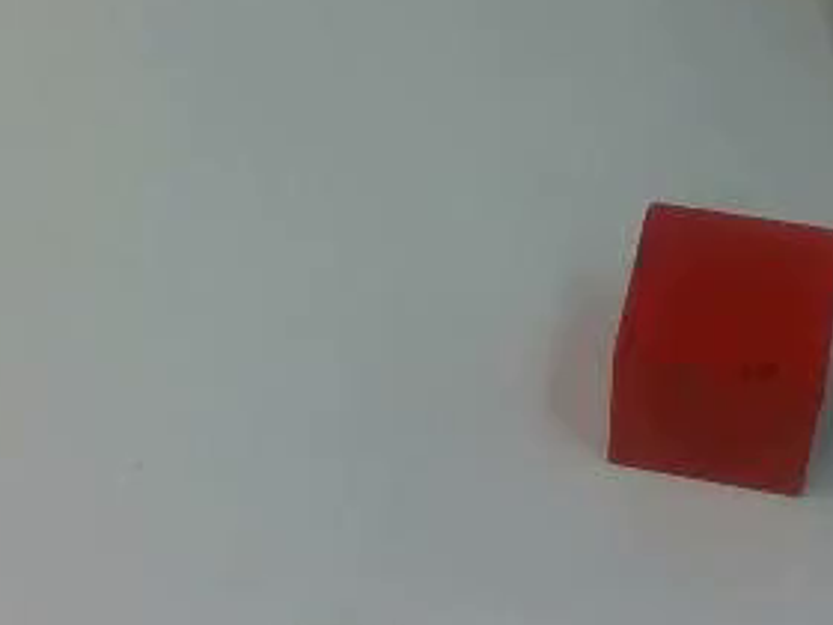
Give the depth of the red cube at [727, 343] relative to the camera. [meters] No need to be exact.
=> 0.42 m
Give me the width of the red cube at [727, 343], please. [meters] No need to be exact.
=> 0.05 m
